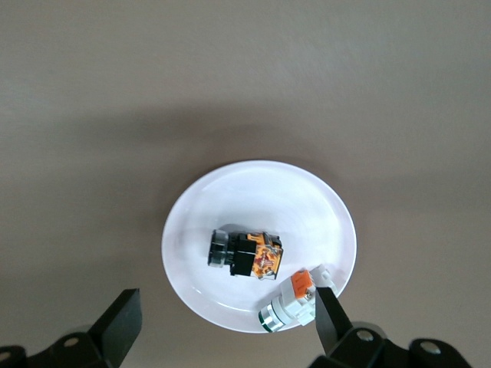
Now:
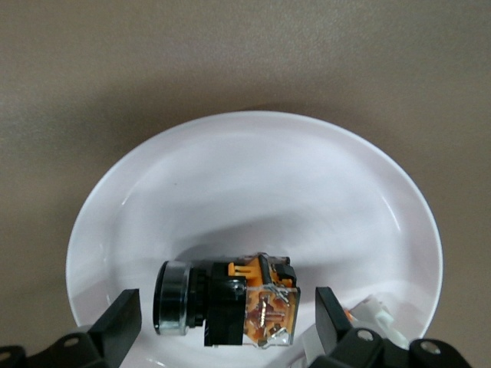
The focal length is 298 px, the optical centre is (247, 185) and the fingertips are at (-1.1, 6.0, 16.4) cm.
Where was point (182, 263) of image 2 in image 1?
[224, 231]
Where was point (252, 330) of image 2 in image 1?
[256, 269]
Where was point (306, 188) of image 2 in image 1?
[291, 199]
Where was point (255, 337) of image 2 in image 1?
[257, 273]
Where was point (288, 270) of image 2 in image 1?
[278, 241]
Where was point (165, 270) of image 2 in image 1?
[215, 233]
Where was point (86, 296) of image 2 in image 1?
[169, 240]
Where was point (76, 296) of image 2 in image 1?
[165, 238]
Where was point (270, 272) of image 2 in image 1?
[268, 241]
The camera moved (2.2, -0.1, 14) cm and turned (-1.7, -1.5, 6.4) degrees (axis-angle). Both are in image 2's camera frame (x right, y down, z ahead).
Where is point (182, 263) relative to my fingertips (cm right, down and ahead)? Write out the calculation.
Same point in image 1: (224, 231)
Lens distortion: small
With the camera's turn undone = (224, 231) rotated by (1.7, 1.5, -6.4) degrees = (237, 224)
Parallax in x = 237 - 182 = 55 px
Pixels from centre = 237 - 247 = -10 px
Depth = (focal length × move right - pixels from centre × move ahead) / parallax = (298 × 2.2 - (-10) × 14) / 55 = (655.6 - (-140)) / 55 = 795.6 / 55 = 14.5 cm
Right of the camera = (x - centre x) × depth / focal length = (182 - 247) × 14.5 / 298 = -3.2 cm
Down from the camera = (y - centre y) × depth / focal length = (263 - 185) × 14.5 / 298 = 3.8 cm
Offset = (right, down, depth) - fingertips = (-3.2, 3.8, 14.5) - (-1.1, 6.0, 16.4) = (-2.1, -2.2, -1.9) cm
Would the fingertips close on that exact spot? no
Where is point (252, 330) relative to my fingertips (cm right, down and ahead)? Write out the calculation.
Same point in image 1: (256, 269)
Lens distortion: small
With the camera's turn undone = (256, 269) rotated by (1.7, 1.5, -6.4) degrees = (272, 258)
Parallax in y = 258 - 330 = -72 px
Pixels from centre = 258 - 185 = 73 px
Depth = (focal length × move down - pixels from centre × move ahead) / parallax = (298 × (-0.1) - 73 × 14) / (-72) = (-29.8 - 1022) / (-72) = -1051.8 / (-72) = 14.6 cm
Right of the camera = (x - centre x) × depth / focal length = (252 - 247) × 14.6 / 298 = 0.2 cm
Down from the camera = (y - centre y) × depth / focal length = (330 - 185) × 14.6 / 298 = 7.1 cm
Offset = (right, down, depth) - fingertips = (0.2, 7.1, 14.6) - (-1.1, 6.0, 16.4) = (1.3, 1.1, -1.8) cm
Would the fingertips close on that exact spot? maybe
